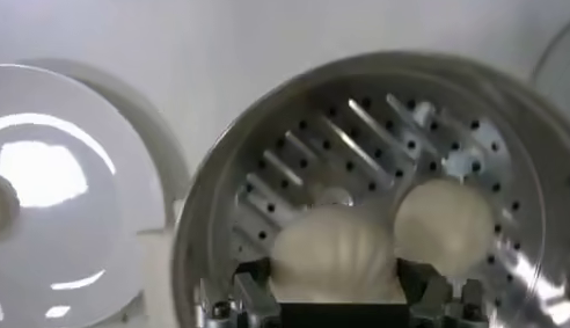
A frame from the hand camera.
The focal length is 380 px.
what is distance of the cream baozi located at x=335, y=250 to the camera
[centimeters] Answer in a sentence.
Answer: The depth is 20.5 centimeters.
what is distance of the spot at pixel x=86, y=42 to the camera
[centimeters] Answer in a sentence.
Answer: The depth is 44.3 centimeters.
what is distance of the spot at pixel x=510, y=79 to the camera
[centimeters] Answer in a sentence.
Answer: The depth is 21.3 centimeters.
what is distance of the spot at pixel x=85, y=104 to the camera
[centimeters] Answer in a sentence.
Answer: The depth is 44.4 centimeters.
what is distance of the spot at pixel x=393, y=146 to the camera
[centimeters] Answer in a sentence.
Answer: The depth is 29.7 centimeters.
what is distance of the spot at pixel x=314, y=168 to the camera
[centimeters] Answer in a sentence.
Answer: The depth is 30.5 centimeters.
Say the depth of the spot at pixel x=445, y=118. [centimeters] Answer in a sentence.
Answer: The camera is 29.0 centimeters from the spot at pixel x=445, y=118.
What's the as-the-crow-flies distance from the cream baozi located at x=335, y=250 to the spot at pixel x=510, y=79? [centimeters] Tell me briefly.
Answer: Around 14.3 centimeters.
